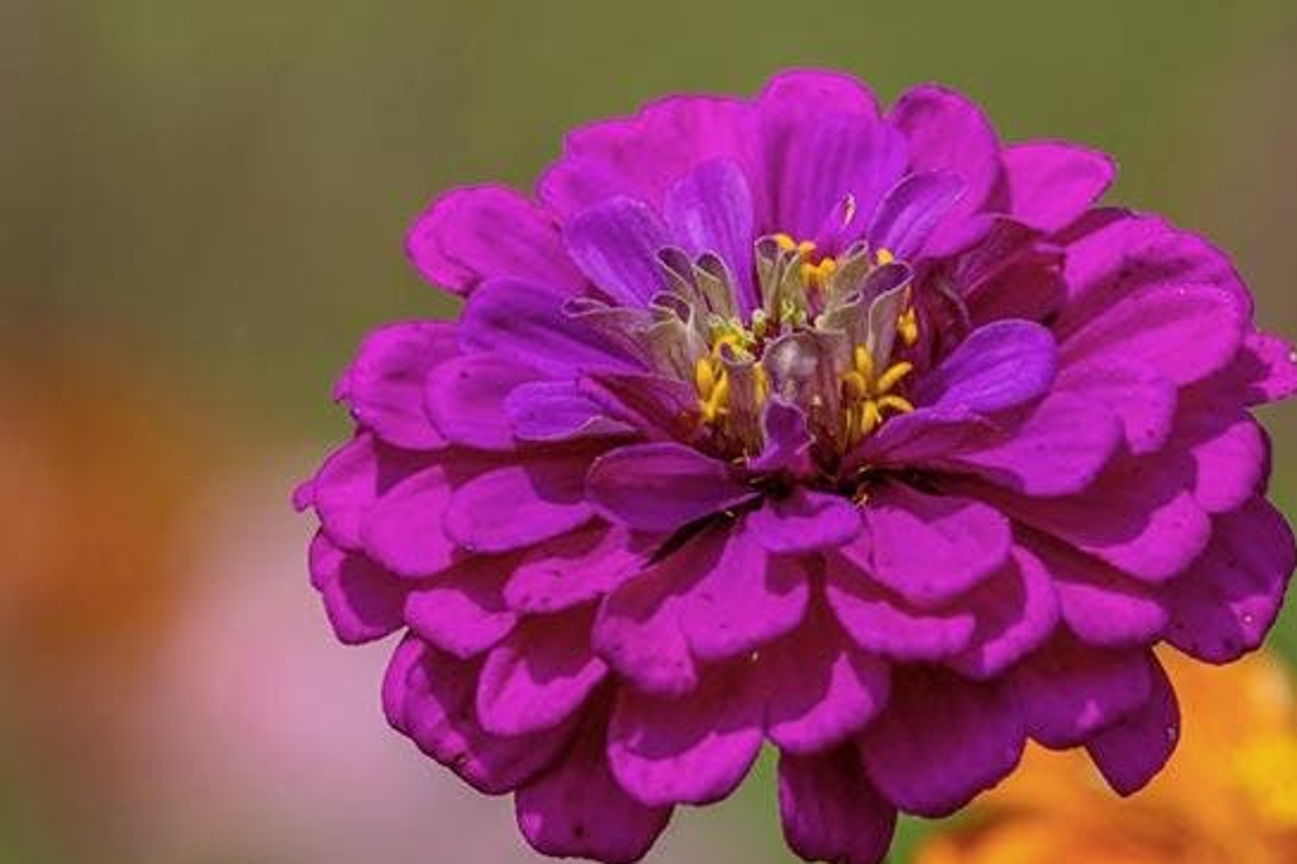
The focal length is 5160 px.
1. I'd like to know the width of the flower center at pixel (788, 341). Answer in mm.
18 mm
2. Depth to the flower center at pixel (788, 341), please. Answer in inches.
13.6 in
